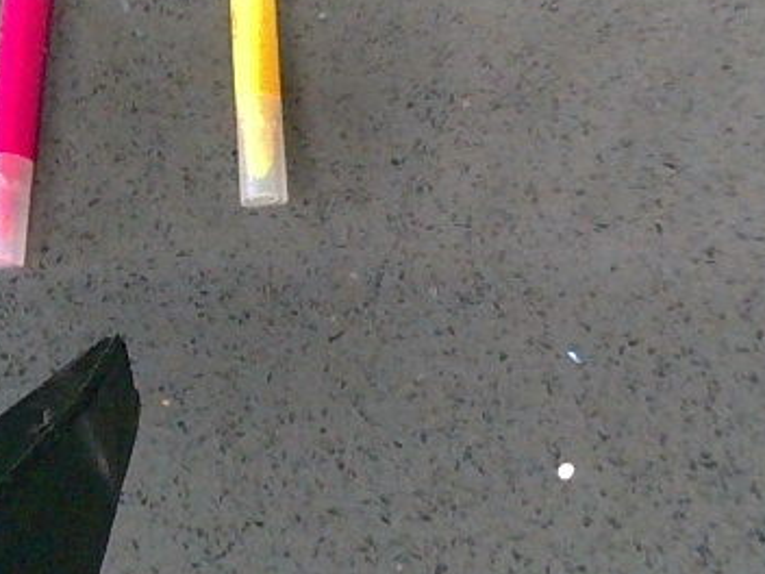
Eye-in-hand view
Looking at the image, how far left or right of the fingertips is the pink pen? Use a full sentence. Answer: In the left-right direction, the pink pen is displaced from the claw by 13.9 centimeters to the left.
how much further does the gripper need to advance to be level with the pink pen
Use a full sentence. Answer: For the fingertips to be even with the pink pen, the arm must advance 20.4 centimeters.
